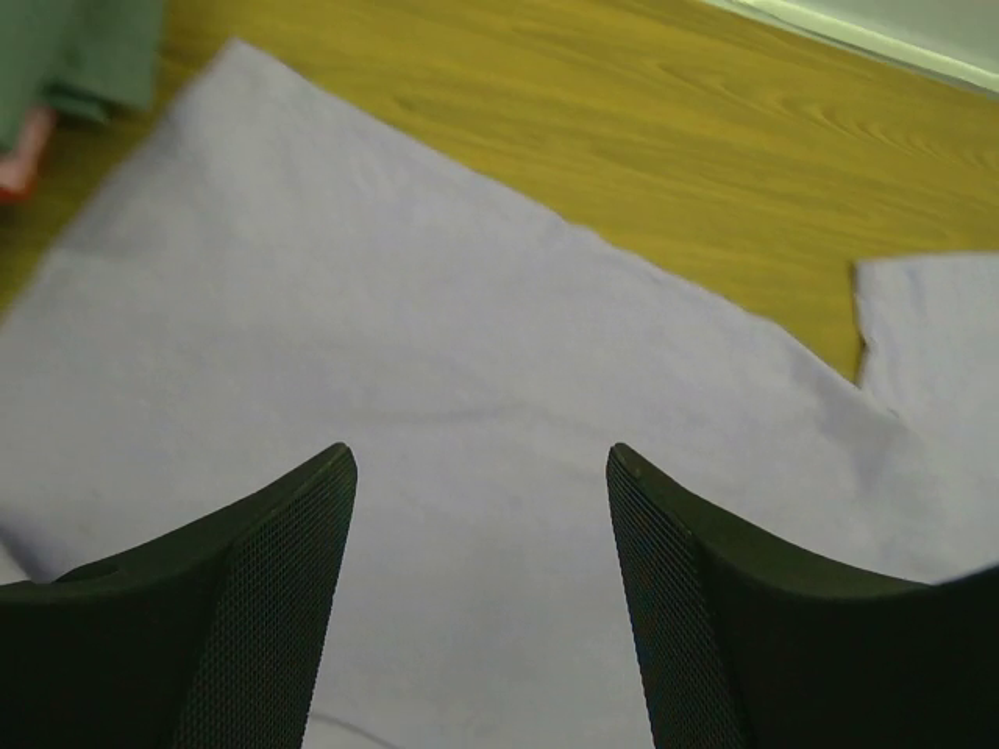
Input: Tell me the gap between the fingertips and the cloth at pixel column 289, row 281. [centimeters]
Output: Approx. 18.1 centimeters.
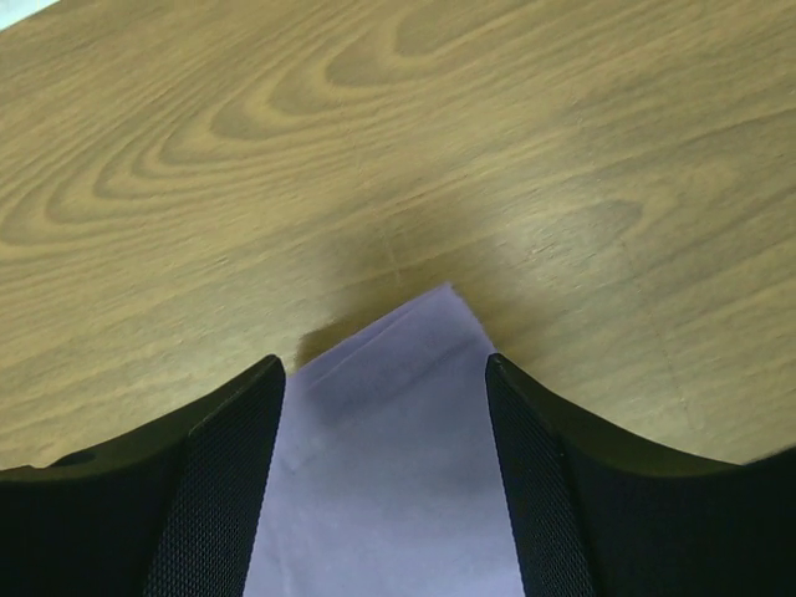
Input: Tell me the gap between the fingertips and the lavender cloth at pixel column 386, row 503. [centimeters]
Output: Approx. 5.0 centimeters.
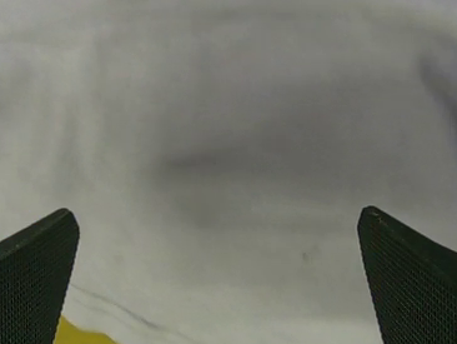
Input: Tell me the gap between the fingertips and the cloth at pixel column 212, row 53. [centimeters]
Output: Approx. 5.2 centimeters.
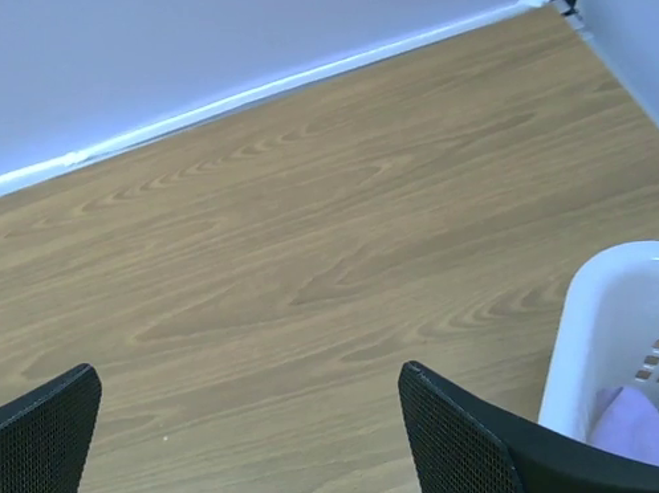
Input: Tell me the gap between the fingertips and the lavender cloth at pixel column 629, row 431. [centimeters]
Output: Approx. 22.3 centimeters.
